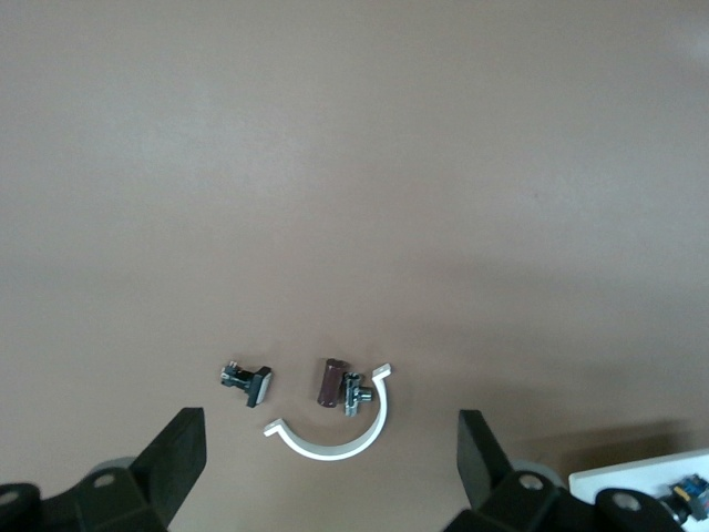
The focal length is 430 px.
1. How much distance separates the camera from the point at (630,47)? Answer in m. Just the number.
0.542
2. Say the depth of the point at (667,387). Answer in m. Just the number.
0.617
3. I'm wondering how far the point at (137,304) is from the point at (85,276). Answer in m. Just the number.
0.079
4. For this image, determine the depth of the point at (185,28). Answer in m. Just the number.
0.536
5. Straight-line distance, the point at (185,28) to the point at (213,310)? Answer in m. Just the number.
0.366
